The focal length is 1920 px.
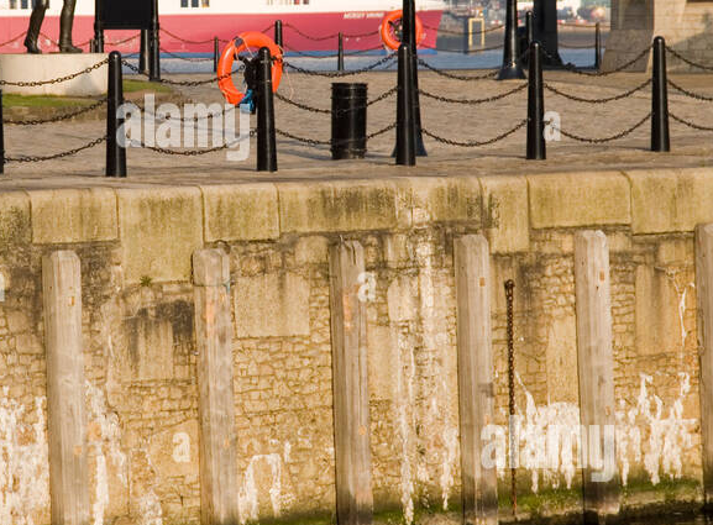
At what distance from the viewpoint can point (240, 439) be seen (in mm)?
12688

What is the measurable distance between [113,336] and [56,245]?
70 centimetres

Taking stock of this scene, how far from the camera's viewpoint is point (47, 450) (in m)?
12.1

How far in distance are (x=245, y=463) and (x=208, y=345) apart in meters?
0.86

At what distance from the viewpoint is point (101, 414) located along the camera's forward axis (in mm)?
12288

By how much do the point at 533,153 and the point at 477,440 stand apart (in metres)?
3.53

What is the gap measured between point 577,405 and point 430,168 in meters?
2.66

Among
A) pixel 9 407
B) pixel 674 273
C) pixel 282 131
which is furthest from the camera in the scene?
pixel 282 131

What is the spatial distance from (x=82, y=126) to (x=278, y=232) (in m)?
7.90

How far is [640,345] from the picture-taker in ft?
45.9

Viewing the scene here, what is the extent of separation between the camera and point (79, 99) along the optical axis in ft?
71.9

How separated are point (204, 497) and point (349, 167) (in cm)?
427

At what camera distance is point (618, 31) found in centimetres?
2612

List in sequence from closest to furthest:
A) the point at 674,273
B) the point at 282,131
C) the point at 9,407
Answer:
the point at 9,407
the point at 674,273
the point at 282,131

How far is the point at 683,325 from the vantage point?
14.2 m

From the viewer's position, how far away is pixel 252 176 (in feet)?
48.3

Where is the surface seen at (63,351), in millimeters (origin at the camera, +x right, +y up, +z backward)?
(-1834, -561, -11962)

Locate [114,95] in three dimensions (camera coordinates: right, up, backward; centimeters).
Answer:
(-183, 126, -1443)

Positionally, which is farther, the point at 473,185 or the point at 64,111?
the point at 64,111

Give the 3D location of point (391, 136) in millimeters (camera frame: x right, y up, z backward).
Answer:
(345, 1262, -19278)

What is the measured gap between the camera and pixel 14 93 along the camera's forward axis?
22784 mm

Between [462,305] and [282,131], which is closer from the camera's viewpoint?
[462,305]
